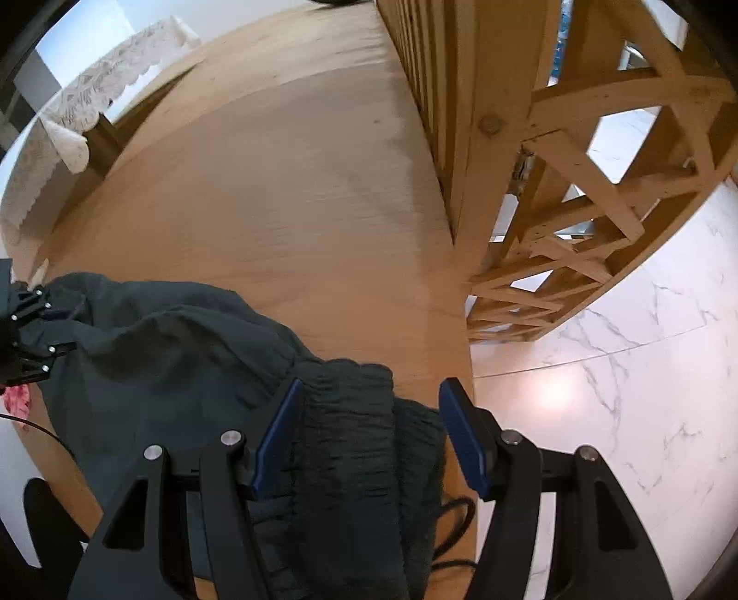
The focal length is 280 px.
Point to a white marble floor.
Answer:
[623,369]

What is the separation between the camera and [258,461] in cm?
6.5

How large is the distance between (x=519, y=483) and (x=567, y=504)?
0.066 ft

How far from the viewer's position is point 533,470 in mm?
58

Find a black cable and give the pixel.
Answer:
(465, 528)

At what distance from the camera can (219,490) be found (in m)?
0.052

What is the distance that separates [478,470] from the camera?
67 mm

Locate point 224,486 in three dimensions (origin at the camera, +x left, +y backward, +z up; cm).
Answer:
(3.5, -5.3, -4.3)

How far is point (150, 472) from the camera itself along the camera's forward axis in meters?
0.050

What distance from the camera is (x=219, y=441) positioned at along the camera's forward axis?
6.9 cm

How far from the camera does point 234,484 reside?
0.180 feet

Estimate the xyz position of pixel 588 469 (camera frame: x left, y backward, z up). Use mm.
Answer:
(-63, -53, -45)

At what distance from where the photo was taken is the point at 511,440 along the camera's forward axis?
0.071 metres

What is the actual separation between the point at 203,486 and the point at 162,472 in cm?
1.4
